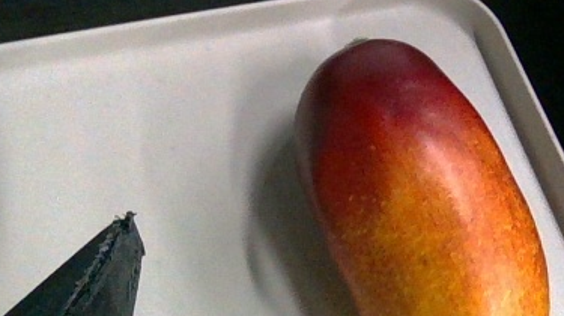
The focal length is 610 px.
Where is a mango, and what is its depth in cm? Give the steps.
Location: (421, 209)
Endpoints: (342, 272), (520, 189)
Apparent span = √((520 - 342)² + (272 - 189)²) = 196 px
Actual span ≈ 5.3 cm
Depth = focal length × actual span / apparent span = 610 × 5.3 / 196 = 16.5 cm
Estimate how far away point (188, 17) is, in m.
0.236
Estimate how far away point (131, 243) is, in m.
0.097
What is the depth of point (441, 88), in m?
0.176
